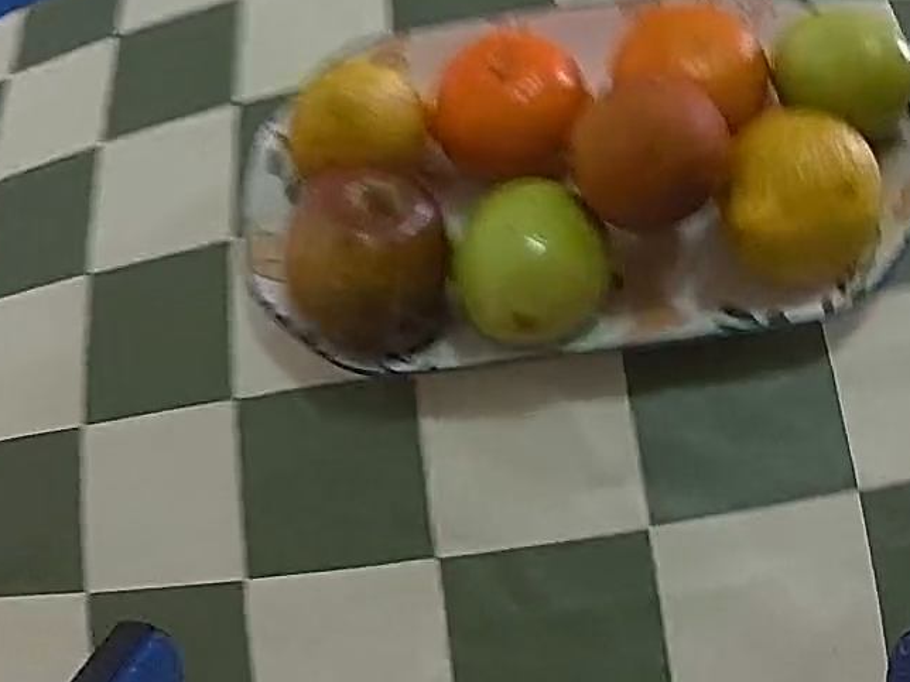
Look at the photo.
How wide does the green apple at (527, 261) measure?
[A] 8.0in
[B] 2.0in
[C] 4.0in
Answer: [B] 2.0in
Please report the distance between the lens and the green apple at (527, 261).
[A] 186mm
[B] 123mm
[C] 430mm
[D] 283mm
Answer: [D] 283mm
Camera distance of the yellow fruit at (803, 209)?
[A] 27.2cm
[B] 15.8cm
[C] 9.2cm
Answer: [A] 27.2cm
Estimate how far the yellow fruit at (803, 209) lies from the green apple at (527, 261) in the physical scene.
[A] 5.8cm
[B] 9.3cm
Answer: [B] 9.3cm
